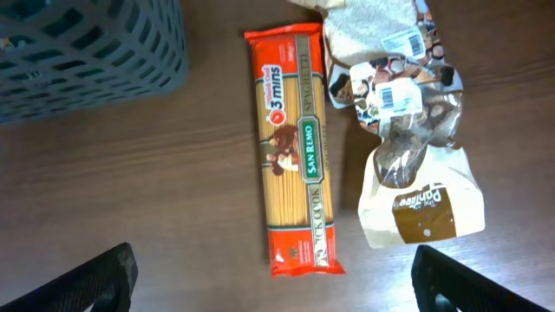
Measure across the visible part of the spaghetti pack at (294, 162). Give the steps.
Actual size ≈ 30.1 cm
Edges: (282, 27), (305, 273)
Size in pixels = √((305 - 282)² + (273 - 27)²) = 247 px
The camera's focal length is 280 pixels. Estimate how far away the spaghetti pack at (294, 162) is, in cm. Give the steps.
Distance = focal length · actual size / size in pixels = 280 · 30.1 / 247 = 34.1 cm
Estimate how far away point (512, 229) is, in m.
0.35
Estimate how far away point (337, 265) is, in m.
0.34
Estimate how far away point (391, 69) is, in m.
0.31
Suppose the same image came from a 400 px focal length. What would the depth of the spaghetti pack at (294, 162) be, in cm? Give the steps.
Distance = focal length · actual size / size in pixels = 400 · 30.1 / 247 = 48.7 cm
